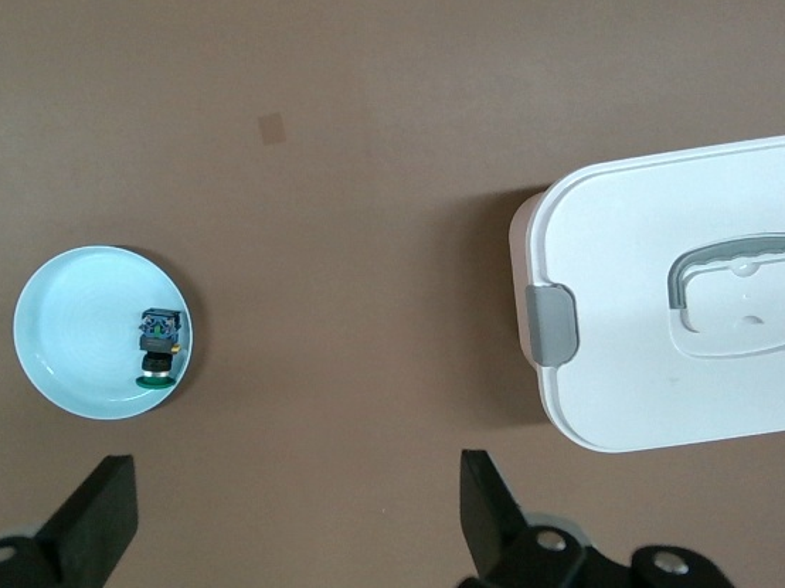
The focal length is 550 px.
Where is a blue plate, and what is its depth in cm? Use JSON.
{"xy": [81, 305], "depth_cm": 57.4}
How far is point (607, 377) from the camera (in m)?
0.435
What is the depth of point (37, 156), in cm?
55.9
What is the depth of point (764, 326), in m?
0.435
